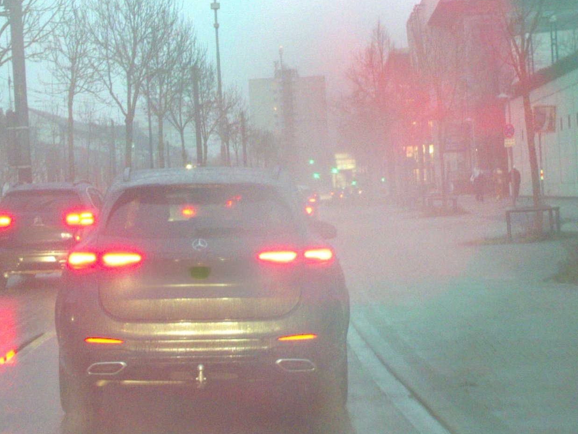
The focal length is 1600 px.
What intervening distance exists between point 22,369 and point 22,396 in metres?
0.17

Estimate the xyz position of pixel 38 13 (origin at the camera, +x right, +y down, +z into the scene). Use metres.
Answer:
(-5.25, -4.22, 33.47)

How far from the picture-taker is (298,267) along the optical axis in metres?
9.42

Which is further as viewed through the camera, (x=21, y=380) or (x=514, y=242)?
(x=514, y=242)

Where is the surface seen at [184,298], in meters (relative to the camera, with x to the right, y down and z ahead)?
(-0.61, 0.47, 9.33)

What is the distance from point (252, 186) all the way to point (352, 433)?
1531mm

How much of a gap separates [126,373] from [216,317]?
24.2 inches

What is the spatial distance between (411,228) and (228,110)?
1.26 meters

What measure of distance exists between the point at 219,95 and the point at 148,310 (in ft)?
4.30

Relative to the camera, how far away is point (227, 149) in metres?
9.36

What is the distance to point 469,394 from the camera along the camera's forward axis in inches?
440

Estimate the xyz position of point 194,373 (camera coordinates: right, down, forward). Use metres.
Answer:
(-0.55, 0.90, 9.32)

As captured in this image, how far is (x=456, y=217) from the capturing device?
9383 mm

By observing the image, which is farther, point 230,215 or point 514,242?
point 514,242

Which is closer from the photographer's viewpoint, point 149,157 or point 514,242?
point 149,157

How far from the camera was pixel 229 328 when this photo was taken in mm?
9355

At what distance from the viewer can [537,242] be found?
105ft

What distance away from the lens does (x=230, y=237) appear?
9.40 meters

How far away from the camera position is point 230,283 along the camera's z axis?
9.39 meters

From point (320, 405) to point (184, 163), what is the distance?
1.60 meters

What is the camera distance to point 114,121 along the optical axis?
367 inches
